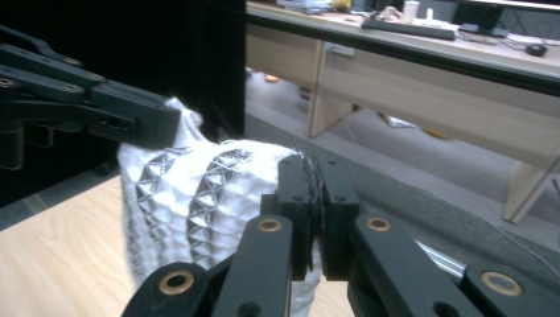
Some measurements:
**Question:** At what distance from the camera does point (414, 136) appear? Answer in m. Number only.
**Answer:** 1.98

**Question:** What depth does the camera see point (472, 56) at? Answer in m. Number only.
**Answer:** 0.83

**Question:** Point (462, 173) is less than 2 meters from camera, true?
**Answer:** Yes

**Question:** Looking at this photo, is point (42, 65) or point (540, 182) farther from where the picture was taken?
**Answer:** point (540, 182)

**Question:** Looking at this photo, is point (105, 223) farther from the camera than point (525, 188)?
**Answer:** No

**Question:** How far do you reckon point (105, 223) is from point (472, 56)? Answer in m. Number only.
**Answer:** 1.01

